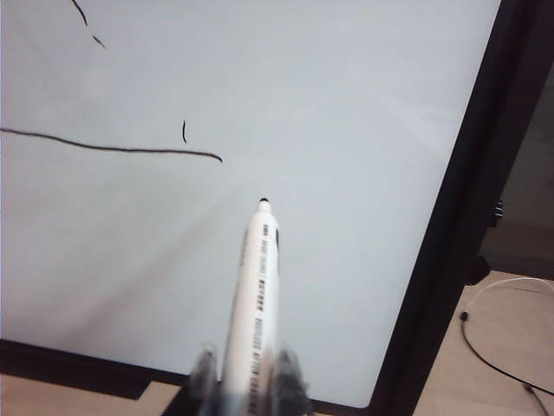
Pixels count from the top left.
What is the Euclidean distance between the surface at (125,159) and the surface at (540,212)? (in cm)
218.3 cm

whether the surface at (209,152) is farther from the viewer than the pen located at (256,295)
yes

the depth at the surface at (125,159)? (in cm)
31.3 cm

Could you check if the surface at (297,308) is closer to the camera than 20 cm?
no

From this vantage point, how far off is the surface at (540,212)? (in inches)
77.7 in

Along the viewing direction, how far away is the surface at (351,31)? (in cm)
25.8 cm

